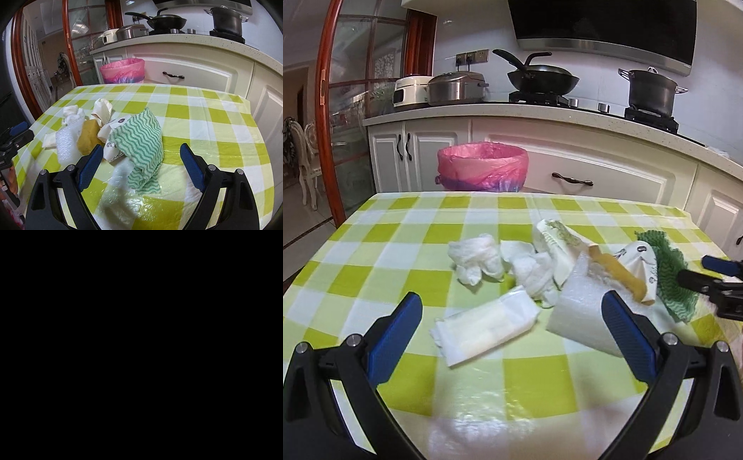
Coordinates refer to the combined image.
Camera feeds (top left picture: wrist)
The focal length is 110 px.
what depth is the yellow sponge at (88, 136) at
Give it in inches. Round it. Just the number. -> 6
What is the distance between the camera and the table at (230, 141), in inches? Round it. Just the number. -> 6
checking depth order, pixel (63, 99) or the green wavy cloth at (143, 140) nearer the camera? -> green wavy cloth at (143, 140)
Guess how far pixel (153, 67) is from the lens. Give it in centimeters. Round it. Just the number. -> 57
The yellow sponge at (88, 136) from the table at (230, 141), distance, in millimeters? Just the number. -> 261
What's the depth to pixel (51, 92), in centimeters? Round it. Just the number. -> 266
